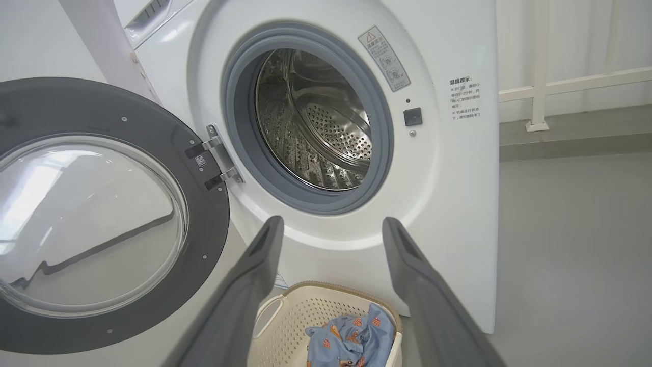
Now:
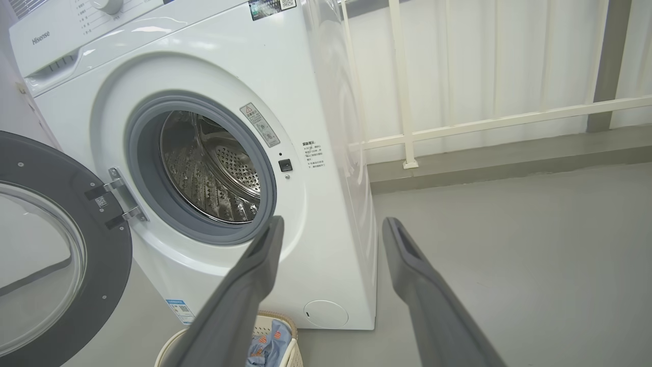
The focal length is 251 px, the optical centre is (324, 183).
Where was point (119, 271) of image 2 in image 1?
[219, 232]
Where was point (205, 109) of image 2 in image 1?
[311, 44]
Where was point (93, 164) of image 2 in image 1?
[192, 120]
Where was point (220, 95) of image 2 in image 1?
[332, 20]
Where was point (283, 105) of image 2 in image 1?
[429, 22]
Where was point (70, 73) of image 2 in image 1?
[165, 15]
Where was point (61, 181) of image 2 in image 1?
[162, 137]
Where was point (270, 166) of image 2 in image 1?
[389, 119]
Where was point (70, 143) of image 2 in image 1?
[169, 99]
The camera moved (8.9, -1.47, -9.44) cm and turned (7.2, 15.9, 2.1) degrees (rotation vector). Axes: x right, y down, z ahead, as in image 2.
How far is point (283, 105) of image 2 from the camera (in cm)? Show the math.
Match in image 1: (429, 22)
Lens distortion: small
With the camera's turn undone = (429, 22) rotated by (-7.2, -15.9, -2.1) degrees = (345, 70)
Shift in x = 345 − 283 = 62 px
Pixels from centre = 345 − 324 = 21 px
Depth = (focal length × move right − pixels from centre × move ahead) / shift = (251 × 8.9 − 21 × (-9.44)) / 62 = (2233.9 − (-198.24)) / 62 = 2432.14 / 62 = 39.2 cm
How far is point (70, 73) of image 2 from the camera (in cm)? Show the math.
Match in image 1: (165, 15)
Lens distortion: too large to triangulate
Estimated depth ≈ 43.6 cm
